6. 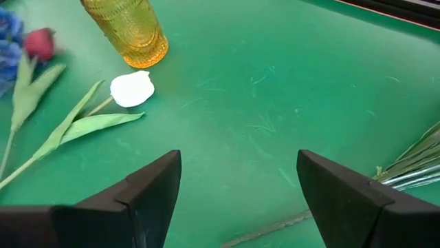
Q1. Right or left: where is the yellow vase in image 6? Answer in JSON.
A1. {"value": "left"}

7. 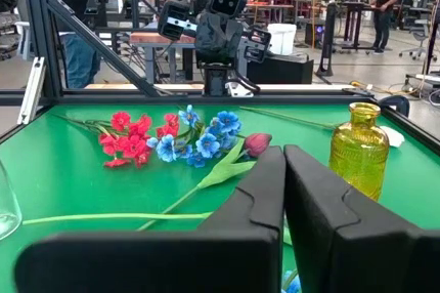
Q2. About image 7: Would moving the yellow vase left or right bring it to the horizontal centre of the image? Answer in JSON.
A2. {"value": "left"}

